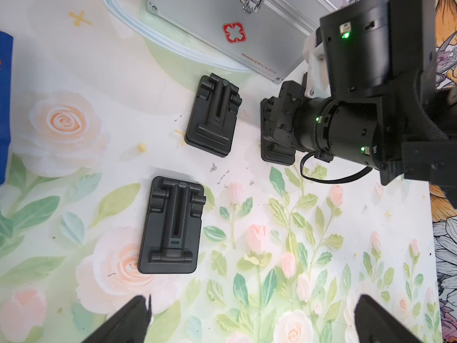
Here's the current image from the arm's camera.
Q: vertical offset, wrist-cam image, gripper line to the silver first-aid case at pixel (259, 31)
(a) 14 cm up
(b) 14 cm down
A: a
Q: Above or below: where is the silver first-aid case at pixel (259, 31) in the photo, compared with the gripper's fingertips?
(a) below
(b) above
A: b
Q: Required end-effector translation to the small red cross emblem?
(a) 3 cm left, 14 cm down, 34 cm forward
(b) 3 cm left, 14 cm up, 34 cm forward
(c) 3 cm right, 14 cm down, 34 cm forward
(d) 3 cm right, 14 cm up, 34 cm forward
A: b
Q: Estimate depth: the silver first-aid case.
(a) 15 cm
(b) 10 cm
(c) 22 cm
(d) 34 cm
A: d
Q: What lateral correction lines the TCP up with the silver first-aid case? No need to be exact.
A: 1 cm right.
